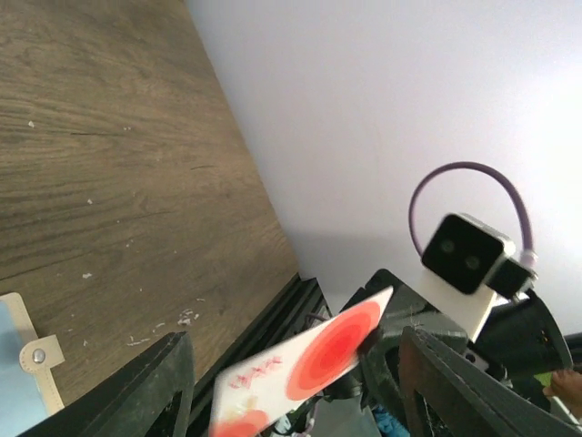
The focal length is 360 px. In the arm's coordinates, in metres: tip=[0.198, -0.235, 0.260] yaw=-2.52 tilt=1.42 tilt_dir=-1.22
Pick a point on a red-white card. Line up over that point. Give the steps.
Red-white card: pixel (257, 391)
Going straight down, the gripper lands at: (216, 374)
Offset right in the picture: about 0.026 m
Offset up in the picture: about 0.005 m, after correcting for the viewing angle (in raw pixels, the point is below the landing spot)
Picture right, in the arm's axes = (cos(yaw), sin(yaw)) = (cos(-2.52), sin(-2.52)) = (-0.813, -0.582)
Picture up, in the arm's axes = (-sin(yaw), cos(yaw)) = (0.582, -0.813)
Move = offset right * picture right + offset up * picture up = 0.026 * (-0.813, -0.582) + 0.005 * (0.582, -0.813) = (-0.018, -0.019) m
New position = tip + move = (0.198, -0.235) + (-0.018, -0.019) = (0.180, -0.254) m
Distance to move = sqrt((-0.018)^2 + (-0.019)^2) = 0.026 m
Already lined up (within 0.02 m)? 0.026 >= 0.02, so no
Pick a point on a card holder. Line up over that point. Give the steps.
Card holder: pixel (29, 393)
Going straight down, the gripper lands at: (216, 374)
Offset right in the picture: about 0.050 m, after correcting for the viewing angle (in raw pixels, the point is left of the landing spot)
Offset up in the picture: about 0.055 m, after correcting for the viewing angle (in raw pixels, the point is below the landing spot)
Picture right, in the arm's axes = (cos(yaw), sin(yaw)) = (cos(-2.52), sin(-2.52)) = (-0.813, -0.582)
Picture up, in the arm's axes = (-sin(yaw), cos(yaw)) = (0.582, -0.813)
Move = offset right * picture right + offset up * picture up = 0.050 * (-0.813, -0.582) + 0.055 * (0.582, -0.813) = (-0.009, -0.074) m
New position = tip + move = (0.198, -0.235) + (-0.009, -0.074) = (0.189, -0.309) m
Distance to move = sqrt((-0.009)^2 + (-0.074)^2) = 0.075 m
Already lined up (within 0.02 m)? 0.075 >= 0.02, so no
